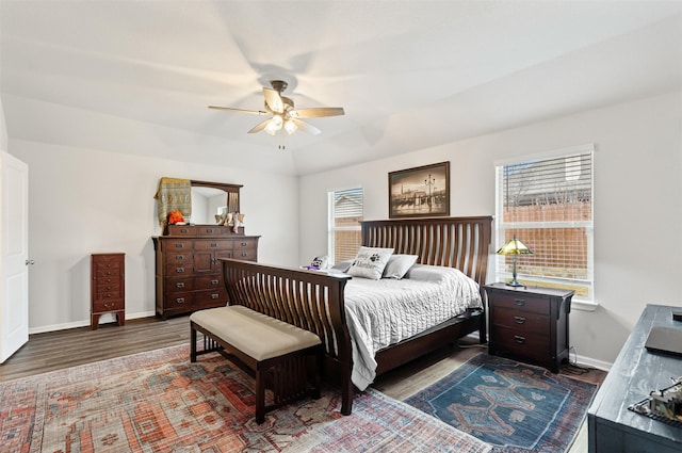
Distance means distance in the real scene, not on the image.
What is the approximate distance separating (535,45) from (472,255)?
2.30 metres

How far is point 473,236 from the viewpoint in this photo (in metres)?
4.03

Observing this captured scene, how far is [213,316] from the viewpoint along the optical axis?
3080 millimetres

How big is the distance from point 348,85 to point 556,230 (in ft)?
8.87

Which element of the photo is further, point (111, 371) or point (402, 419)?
point (111, 371)

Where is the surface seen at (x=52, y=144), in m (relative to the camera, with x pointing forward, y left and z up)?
(4.41, 3.92, 1.11)

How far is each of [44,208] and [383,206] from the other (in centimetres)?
476

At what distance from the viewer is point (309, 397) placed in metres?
2.56

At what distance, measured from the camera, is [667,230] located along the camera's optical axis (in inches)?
109

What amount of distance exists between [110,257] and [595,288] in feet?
19.3

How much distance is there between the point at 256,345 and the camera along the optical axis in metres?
2.28

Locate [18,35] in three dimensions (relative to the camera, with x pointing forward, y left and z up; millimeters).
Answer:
(2594, 2575, 1524)

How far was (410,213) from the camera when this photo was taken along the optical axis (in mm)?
4832

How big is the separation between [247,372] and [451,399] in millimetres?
1685

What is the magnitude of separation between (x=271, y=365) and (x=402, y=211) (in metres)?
3.27

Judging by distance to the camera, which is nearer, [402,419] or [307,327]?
[402,419]

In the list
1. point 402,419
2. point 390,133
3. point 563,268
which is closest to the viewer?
point 402,419

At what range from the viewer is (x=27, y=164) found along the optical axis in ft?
13.6

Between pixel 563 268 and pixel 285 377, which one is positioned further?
pixel 563 268

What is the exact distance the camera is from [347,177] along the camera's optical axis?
231 inches

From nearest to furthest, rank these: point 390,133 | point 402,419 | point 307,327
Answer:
point 402,419
point 307,327
point 390,133

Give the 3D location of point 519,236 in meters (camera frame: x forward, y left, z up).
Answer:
(3.77, -2.07, -0.11)

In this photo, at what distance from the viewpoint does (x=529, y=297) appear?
315 cm
